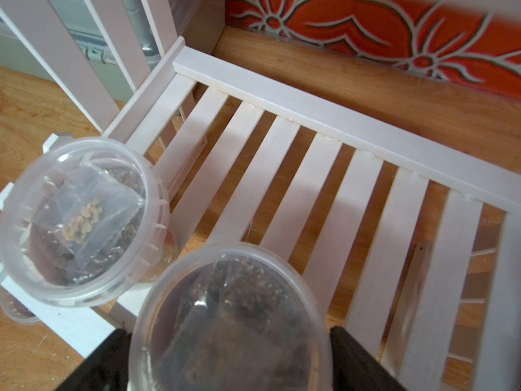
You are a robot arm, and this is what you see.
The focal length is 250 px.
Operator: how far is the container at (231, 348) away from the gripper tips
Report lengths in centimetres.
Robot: 1 cm
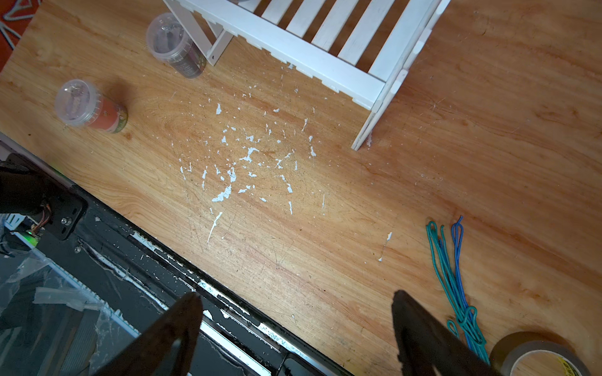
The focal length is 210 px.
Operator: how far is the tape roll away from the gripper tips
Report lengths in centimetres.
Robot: 34 cm
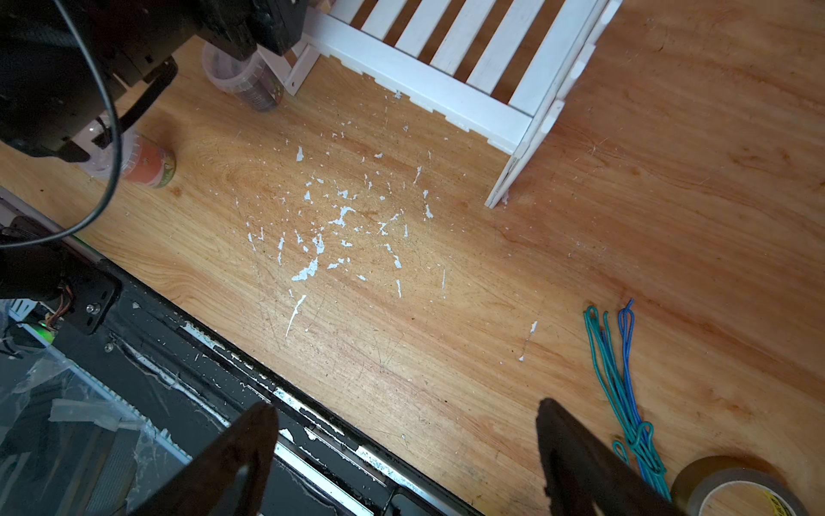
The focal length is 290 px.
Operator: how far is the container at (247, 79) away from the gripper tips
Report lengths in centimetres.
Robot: 37 cm
